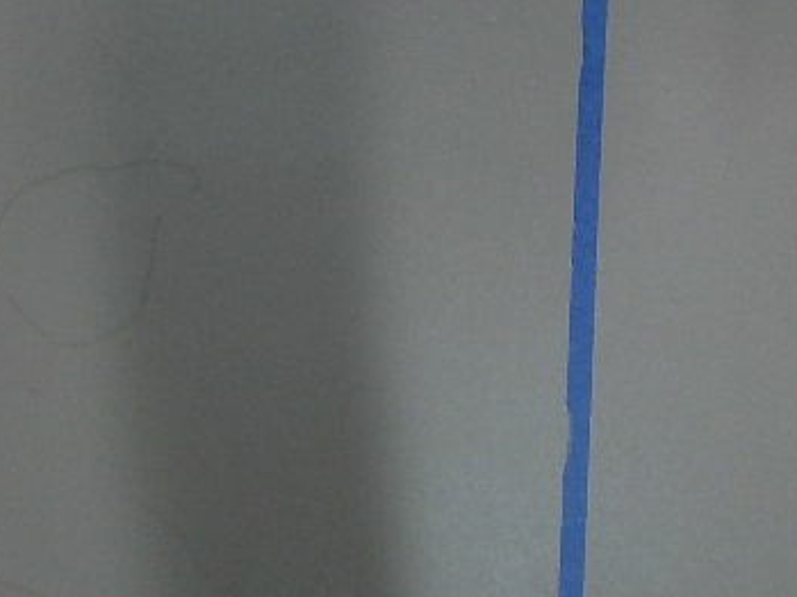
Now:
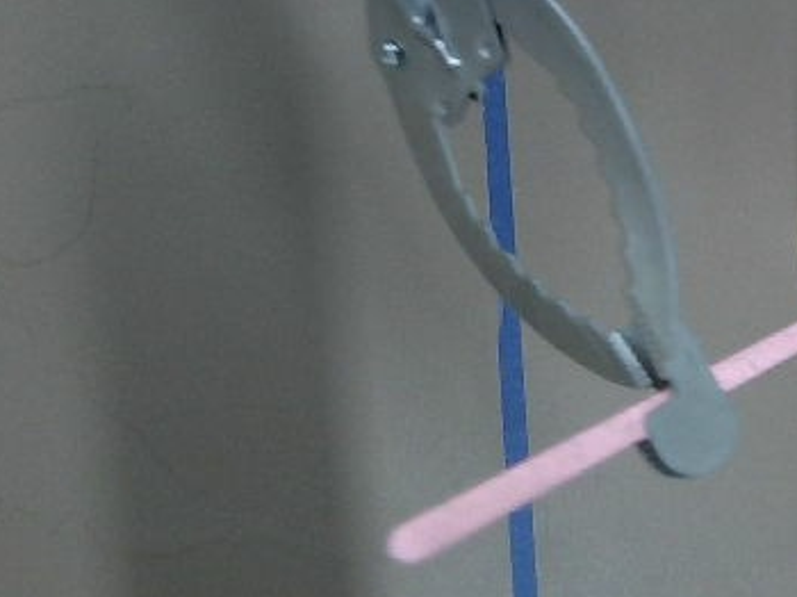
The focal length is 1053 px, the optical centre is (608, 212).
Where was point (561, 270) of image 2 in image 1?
[637, 403]
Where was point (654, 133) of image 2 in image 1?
[751, 268]
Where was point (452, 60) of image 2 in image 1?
moved
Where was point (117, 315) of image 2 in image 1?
[164, 408]
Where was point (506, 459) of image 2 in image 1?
[560, 595]
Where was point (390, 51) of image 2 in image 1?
moved
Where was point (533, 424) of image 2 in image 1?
[592, 562]
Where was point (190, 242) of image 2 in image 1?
[247, 338]
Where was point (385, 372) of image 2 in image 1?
[442, 494]
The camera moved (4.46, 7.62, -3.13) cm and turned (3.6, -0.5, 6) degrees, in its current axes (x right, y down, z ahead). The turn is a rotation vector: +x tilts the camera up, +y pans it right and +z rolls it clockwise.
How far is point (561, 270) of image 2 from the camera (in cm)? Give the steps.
Match in image 1: (637, 403)
Lens distortion: small
Without the rotation = (637, 403) rotated by (-3.6, 0.5, -6) degrees = (670, 468)
Shift in y = 468 - 270 = 198 px
Pixels from centre = 468 - 212 = 256 px
Depth = (focal length * move down - pixels from centre * move ahead) / shift = (1053 * 7.62 - 256 * (-3.13)) / 198 = (8023.86 - (-801.28)) / 198 = 8825.14 / 198 = 44.6 cm
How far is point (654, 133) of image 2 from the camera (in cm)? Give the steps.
Match in image 1: (751, 268)
Lens distortion: small
Without the rotation = (751, 268) rotated by (-3.6, 0.5, -6) degrees = (770, 319)
Shift in y = 319 - 133 = 186 px
Pixels from centre = 319 - 212 = 107 px
Depth = (focal length * move down - pixels from centre * move ahead) / shift = (1053 * 7.62 - 107 * (-3.13)) / 186 = (8023.86 - (-334.91)) / 186 = 8358.77 / 186 = 44.9 cm
